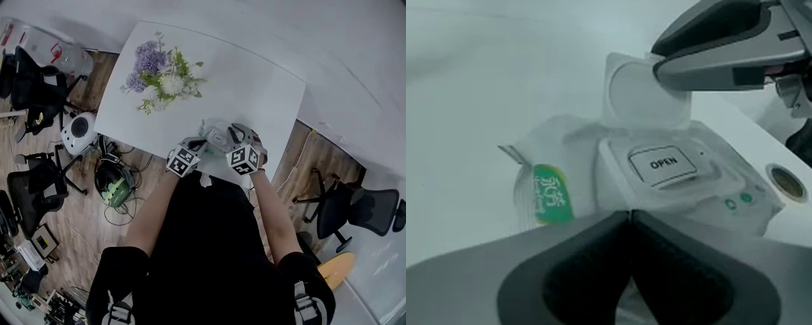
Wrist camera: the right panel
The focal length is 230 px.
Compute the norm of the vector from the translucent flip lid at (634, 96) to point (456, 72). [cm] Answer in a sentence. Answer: distance from the translucent flip lid at (634, 96) to point (456, 72) is roughly 22.0cm
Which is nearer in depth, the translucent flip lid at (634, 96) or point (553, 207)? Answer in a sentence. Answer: Between the translucent flip lid at (634, 96) and point (553, 207), the one more in the foreground is point (553, 207).
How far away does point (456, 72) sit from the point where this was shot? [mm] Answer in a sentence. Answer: The estimated depth of point (456, 72) from the camera is 232mm.
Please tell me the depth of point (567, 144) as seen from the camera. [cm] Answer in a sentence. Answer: Seen from the camera, point (567, 144) lies at a depth of 14.1cm.
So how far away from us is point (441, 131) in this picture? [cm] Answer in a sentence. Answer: In this image, the depth of point (441, 131) is roughly 17.4cm.
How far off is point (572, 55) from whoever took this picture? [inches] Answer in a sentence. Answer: The distance from the camera to point (572, 55) is 14.2in.
